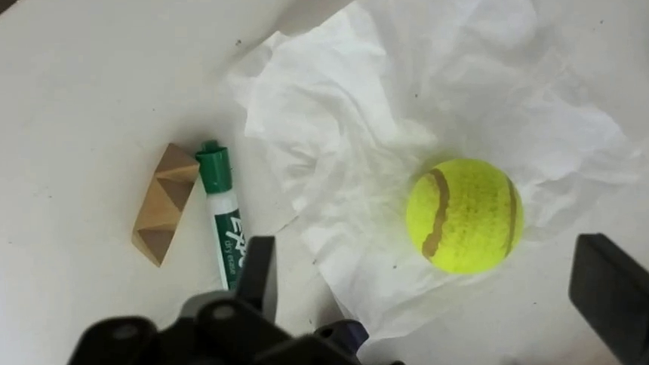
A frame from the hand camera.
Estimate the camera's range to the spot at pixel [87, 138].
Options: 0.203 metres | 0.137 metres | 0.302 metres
0.302 metres
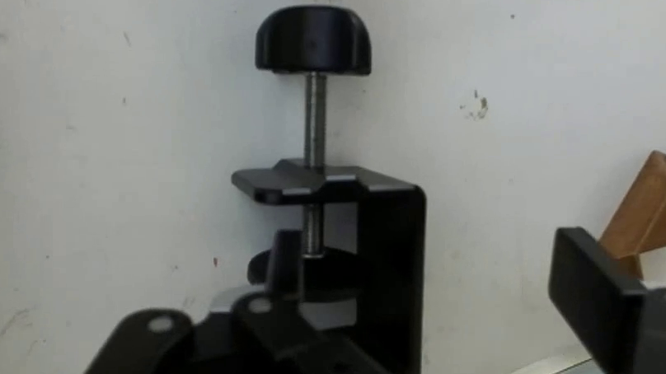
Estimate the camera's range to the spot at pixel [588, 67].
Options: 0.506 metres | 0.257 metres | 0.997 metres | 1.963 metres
0.257 metres
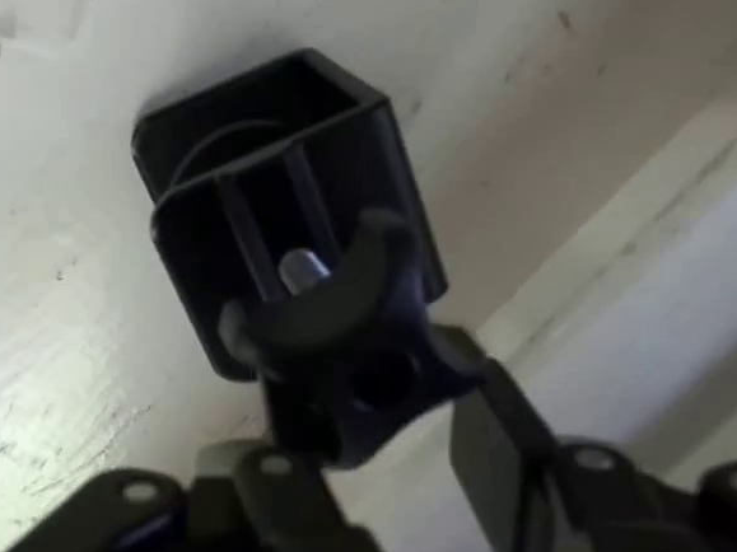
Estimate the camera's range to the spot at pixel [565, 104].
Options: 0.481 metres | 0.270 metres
0.270 metres
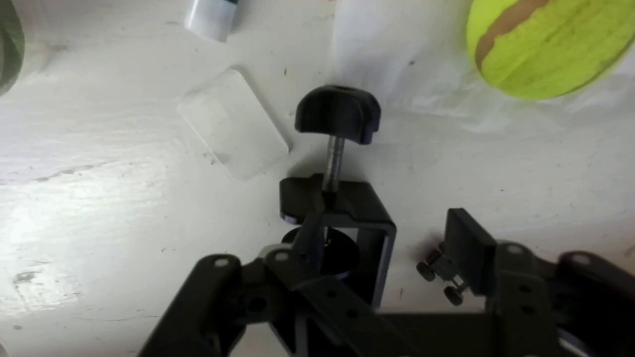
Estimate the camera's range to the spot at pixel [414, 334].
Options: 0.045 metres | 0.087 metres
0.087 metres
